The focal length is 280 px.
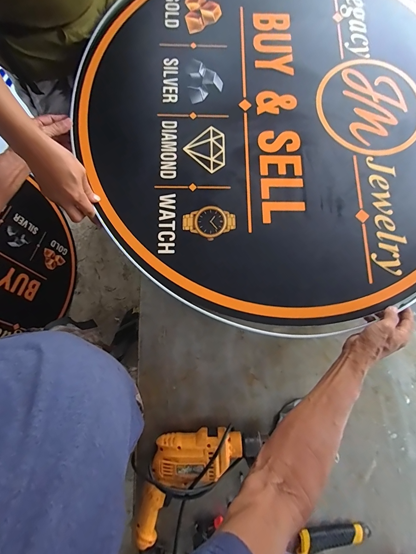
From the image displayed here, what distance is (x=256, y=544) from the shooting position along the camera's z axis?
0.28 m

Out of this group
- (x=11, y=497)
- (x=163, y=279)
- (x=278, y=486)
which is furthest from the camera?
(x=163, y=279)

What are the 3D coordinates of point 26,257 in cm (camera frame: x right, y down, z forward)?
(-76.4, -9.4, 115.1)

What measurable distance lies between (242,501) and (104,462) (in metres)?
0.17

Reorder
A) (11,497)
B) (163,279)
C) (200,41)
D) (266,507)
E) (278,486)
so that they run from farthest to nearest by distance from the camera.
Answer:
(200,41) → (163,279) → (278,486) → (266,507) → (11,497)

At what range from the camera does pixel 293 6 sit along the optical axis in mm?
586

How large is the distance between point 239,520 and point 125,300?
1.18 metres

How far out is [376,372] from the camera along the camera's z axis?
0.66m

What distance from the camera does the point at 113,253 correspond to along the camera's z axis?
4.613 feet

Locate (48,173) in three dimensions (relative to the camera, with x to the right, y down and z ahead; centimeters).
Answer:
(-26.6, -17.7, 44.4)

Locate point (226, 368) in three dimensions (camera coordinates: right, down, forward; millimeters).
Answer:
(41, 201, 655)

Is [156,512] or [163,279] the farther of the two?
[156,512]

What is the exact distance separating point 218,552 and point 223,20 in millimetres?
897

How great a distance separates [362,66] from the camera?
1.884 feet

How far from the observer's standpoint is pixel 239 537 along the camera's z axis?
27.8 centimetres

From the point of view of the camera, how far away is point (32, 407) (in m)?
0.28

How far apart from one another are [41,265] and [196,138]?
39.52 inches

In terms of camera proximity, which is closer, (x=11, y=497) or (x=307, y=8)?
(x=11, y=497)

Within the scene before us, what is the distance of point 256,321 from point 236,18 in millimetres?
686

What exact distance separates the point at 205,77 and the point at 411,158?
469 millimetres

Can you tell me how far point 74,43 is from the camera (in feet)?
1.87

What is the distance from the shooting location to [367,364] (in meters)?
0.46

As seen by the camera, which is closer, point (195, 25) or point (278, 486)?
point (278, 486)
